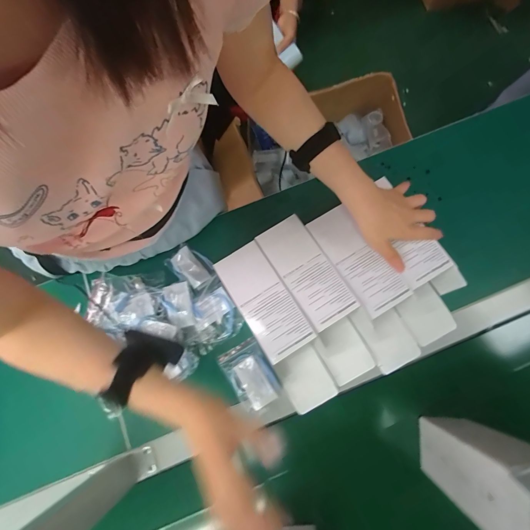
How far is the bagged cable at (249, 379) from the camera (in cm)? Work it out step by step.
Endpoints: (233, 347), (267, 405)
Physical size: about 10.1 cm
Size in the image = sqrt((267 - 233)^2 + (405 - 347)^2) = 67 px
Focal length: about 300 px
Depth = focal length * physical size / size in the image = 300 * 10.1 / 67 = 45.2 cm
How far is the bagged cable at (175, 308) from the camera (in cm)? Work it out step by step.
Endpoints: (172, 283), (187, 327)
Physical size: about 7.3 cm
Size in the image = sqrt((187 - 172)^2 + (327 - 283)^2) = 46 px
Depth = focal length * physical size / size in the image = 300 * 7.3 / 46 = 47.6 cm
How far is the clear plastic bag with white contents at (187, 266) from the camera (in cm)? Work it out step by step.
Endpoints: (178, 247), (210, 280)
Physical size: about 7.4 cm
Size in the image = sqrt((210 - 178)^2 + (280 - 247)^2) = 46 px
Depth = focal length * physical size / size in the image = 300 * 7.4 / 46 = 48.3 cm
